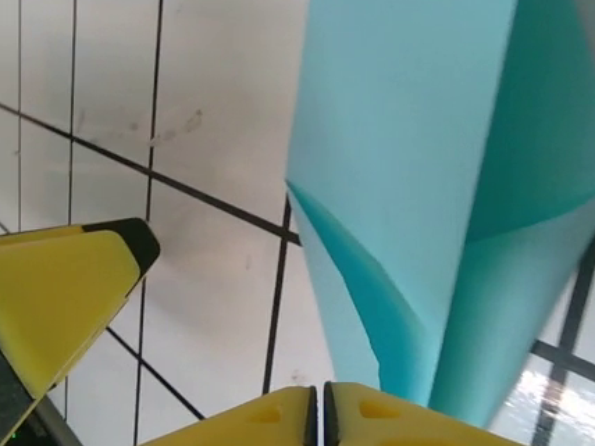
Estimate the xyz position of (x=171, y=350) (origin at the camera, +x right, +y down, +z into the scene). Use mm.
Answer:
(-60, 61, 267)

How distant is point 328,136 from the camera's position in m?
0.172

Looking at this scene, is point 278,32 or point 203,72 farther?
point 203,72

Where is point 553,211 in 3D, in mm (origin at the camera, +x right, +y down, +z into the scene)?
(59, -3, 124)

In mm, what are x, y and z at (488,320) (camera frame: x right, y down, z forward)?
(48, 25, 138)

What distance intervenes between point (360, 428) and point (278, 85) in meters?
0.141

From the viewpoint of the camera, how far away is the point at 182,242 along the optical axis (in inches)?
9.79

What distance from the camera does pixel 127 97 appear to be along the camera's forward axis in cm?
27.5

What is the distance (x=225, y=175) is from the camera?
0.219m

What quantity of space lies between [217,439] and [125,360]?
0.253 meters

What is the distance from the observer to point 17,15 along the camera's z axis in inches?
15.32

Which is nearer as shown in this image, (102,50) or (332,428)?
(332,428)

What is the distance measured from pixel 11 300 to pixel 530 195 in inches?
4.73

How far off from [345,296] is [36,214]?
297mm

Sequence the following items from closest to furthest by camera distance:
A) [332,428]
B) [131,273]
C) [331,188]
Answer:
[332,428]
[131,273]
[331,188]

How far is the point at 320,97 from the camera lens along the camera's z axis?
6.83 inches

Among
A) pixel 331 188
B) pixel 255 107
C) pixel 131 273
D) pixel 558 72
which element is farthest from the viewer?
pixel 255 107

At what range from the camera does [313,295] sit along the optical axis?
0.618 feet

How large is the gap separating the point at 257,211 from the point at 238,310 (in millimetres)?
43

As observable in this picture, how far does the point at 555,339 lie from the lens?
128mm

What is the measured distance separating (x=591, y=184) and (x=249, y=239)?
0.126 meters

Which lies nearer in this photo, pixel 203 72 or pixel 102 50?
pixel 203 72

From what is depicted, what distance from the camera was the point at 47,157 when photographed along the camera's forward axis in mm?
367
